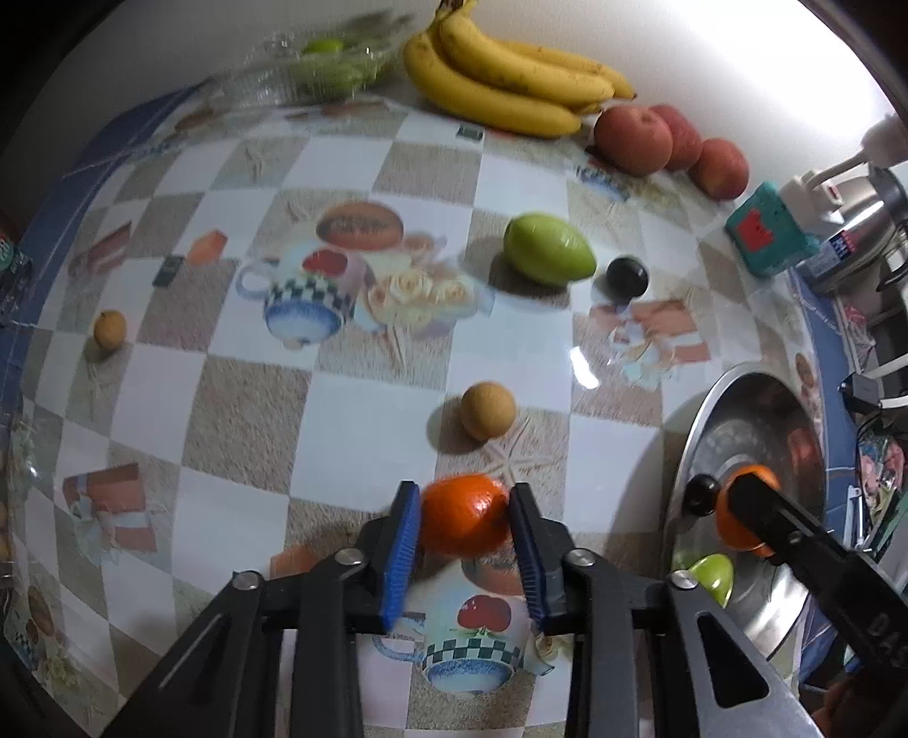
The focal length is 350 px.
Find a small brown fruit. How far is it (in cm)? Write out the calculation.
Position in the image: (487, 406)
Opposite edges: (478, 382), (497, 436)
Apparent span = √((497 − 478)² + (436 − 382)²) = 57 px
Physical span ≈ 2.5 cm
Depth = focal length × physical span ÷ apparent span = 350 × 2.5 ÷ 57 = 15.4 cm
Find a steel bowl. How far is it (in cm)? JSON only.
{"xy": [748, 419], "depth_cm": 20.3}
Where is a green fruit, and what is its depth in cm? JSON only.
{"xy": [543, 247], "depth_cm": 16.6}
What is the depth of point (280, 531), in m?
0.141
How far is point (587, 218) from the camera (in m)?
0.217
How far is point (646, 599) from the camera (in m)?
0.064
